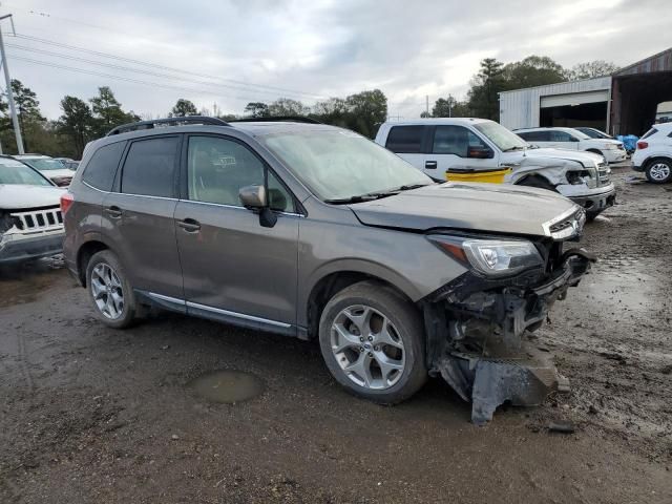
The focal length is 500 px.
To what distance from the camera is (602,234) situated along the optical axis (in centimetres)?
852

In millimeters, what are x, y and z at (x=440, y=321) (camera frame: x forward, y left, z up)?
(3092, -642, -429)

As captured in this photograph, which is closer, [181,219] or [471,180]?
[181,219]

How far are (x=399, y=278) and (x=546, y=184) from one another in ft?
22.2

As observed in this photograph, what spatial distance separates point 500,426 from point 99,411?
105 inches

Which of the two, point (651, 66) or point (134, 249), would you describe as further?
point (651, 66)

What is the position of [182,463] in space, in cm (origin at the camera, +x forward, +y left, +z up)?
(285, 87, -120)

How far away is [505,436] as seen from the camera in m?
2.95

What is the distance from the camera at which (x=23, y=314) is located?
19.0ft

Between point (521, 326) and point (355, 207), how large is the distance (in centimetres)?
130

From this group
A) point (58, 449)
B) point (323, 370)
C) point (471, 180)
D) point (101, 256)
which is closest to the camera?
point (58, 449)

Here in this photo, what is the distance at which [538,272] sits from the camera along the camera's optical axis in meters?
3.00

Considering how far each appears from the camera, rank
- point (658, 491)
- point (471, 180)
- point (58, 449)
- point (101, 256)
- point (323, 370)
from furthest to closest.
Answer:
1. point (471, 180)
2. point (101, 256)
3. point (323, 370)
4. point (58, 449)
5. point (658, 491)

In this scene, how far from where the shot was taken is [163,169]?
4.38 meters

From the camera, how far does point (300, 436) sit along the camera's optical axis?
3062 mm

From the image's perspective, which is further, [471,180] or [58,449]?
[471,180]

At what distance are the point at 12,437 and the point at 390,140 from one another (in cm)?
820

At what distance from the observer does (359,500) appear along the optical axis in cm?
249

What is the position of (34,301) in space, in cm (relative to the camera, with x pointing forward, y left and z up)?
(630, 378, -62)

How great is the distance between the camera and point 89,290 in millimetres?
5250

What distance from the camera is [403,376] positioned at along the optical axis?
10.4 ft

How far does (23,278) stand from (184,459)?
6.12 metres

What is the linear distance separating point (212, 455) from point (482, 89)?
2684 inches
